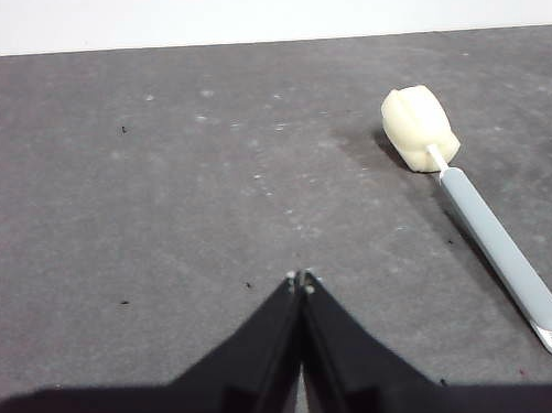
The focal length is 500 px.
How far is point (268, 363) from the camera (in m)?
0.085
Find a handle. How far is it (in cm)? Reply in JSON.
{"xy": [548, 317], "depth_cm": 27.6}
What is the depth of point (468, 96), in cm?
60.2
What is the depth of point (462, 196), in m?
0.362
